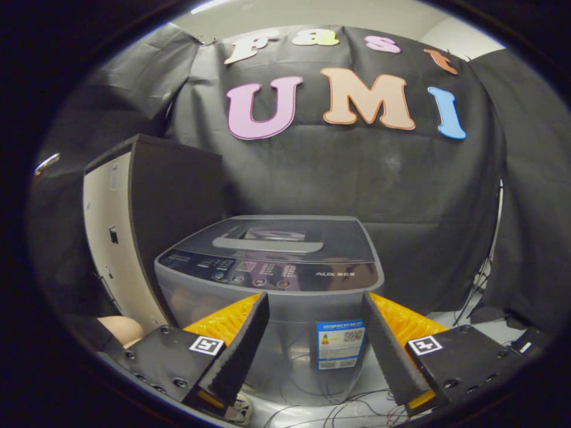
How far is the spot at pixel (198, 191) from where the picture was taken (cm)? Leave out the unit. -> 44.2
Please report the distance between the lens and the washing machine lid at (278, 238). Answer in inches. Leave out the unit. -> 14.1
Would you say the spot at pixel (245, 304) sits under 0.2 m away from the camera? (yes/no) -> yes
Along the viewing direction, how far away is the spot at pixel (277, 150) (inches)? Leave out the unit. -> 25.1
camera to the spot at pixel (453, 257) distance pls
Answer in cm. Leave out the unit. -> 56.7
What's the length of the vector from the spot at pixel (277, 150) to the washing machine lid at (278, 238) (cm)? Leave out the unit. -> 41.1
